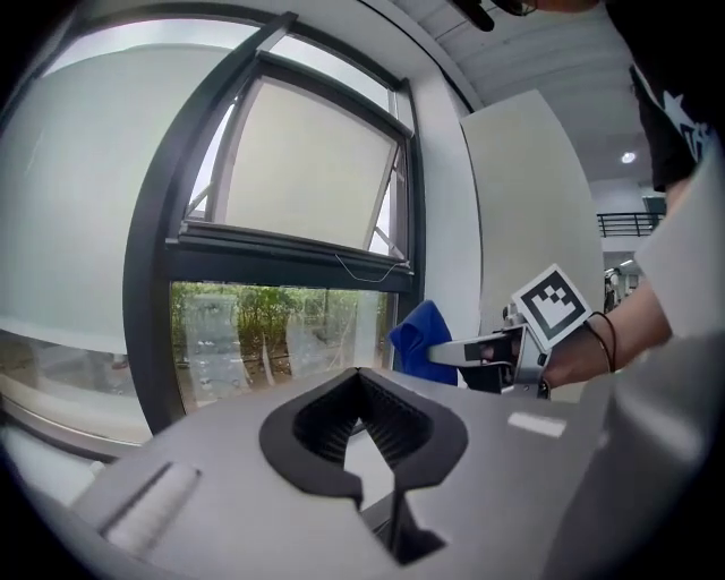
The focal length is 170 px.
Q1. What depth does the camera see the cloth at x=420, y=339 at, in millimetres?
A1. The camera is 207 mm from the cloth at x=420, y=339.

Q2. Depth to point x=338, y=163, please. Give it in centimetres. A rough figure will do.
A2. Close to 71 cm.

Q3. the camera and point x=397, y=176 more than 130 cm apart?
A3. No

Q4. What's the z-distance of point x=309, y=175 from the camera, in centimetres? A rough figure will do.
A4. About 66 cm from the camera.

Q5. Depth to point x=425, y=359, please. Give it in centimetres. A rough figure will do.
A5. About 21 cm.

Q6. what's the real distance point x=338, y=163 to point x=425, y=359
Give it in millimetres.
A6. It's about 874 mm.

